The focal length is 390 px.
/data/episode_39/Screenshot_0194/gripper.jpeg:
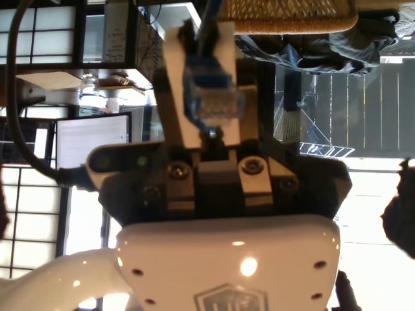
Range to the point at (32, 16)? 2.60 metres.
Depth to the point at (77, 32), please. 2.54 metres.
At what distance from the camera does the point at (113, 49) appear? 2.54 metres.
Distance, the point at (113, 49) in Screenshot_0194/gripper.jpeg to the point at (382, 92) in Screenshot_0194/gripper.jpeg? 2.12 metres.
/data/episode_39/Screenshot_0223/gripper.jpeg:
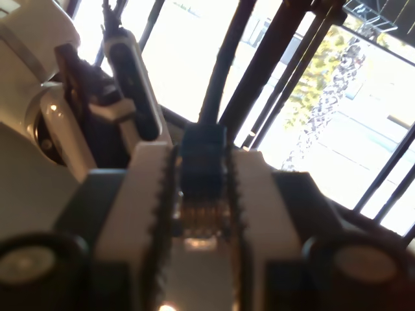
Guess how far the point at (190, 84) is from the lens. 3.67 metres.
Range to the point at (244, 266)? 0.08 metres.
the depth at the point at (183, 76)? 3.66 metres.
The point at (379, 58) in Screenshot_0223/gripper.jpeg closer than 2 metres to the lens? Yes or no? No.
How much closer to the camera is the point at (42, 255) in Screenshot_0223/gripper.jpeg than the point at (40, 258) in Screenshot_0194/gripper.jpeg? 2.66 metres.
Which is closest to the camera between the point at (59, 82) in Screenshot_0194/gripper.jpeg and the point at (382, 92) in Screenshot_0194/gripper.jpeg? The point at (59, 82) in Screenshot_0194/gripper.jpeg.
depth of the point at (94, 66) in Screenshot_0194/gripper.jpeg 1.72 metres.
